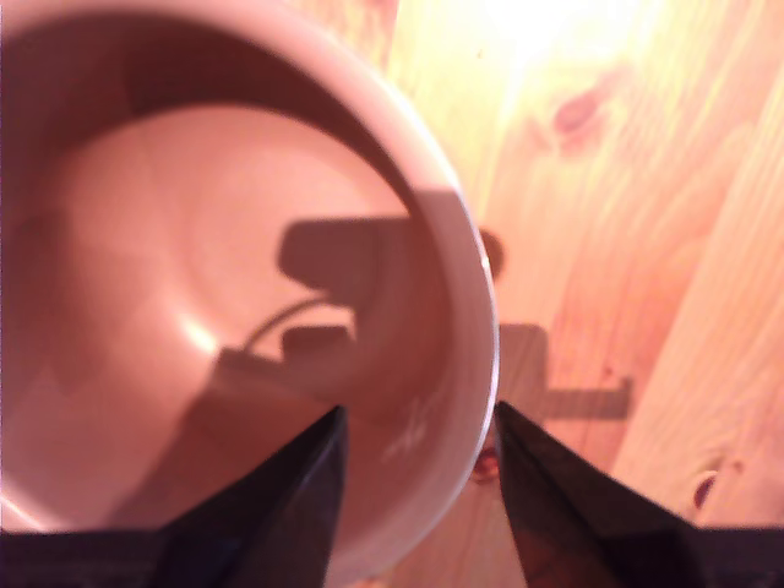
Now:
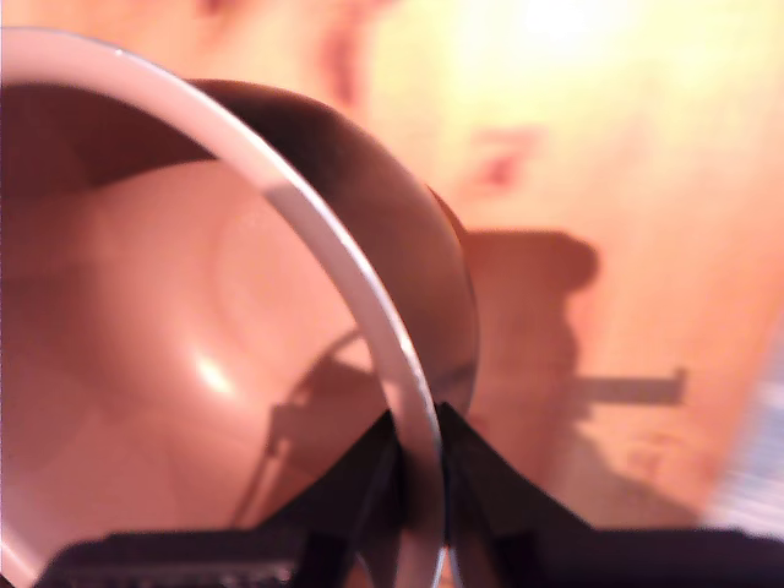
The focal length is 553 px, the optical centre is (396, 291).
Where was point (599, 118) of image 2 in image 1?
[704, 57]
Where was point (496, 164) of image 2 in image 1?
[563, 106]
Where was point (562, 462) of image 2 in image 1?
hidden
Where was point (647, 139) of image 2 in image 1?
[758, 90]
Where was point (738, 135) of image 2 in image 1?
out of view
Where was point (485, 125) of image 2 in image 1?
[556, 52]
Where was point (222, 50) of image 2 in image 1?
out of view
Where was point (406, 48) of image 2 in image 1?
out of view
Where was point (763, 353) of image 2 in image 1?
out of view
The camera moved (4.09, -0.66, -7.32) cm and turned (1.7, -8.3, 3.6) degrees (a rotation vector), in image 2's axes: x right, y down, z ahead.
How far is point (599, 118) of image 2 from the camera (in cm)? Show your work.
Match in image 1: (704, 57)
Lens distortion: small
With the camera's turn undone = (704, 57) rotated by (-1.7, 8.3, -3.6) degrees = (797, 32)
Parallax in x = 797 - 599 = 198 px
Pixels from centre = 797 - 396 = 401 px
Depth = (focal length * move right - pixels from centre * move ahead) / parallax = (553 * 4.09 - 401 * (-7.32)) / 198 = (2261.77 - (-2935.32)) / 198 = 5197.09 / 198 = 26.2 cm
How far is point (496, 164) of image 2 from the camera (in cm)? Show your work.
Match in image 1: (563, 106)
Lens distortion: small
With the camera's turn undone = (563, 106) rotated by (-1.7, 8.3, -3.6) degrees = (640, 101)
Parallax in x = 640 - 496 = 144 px
Pixels from centre = 640 - 396 = 244 px
Depth = (focal length * move right - pixels from centre * move ahead) / parallax = (553 * 4.09 - 244 * (-7.32)) / 144 = (2261.77 - (-1786.08)) / 144 = 4047.85 / 144 = 28.1 cm
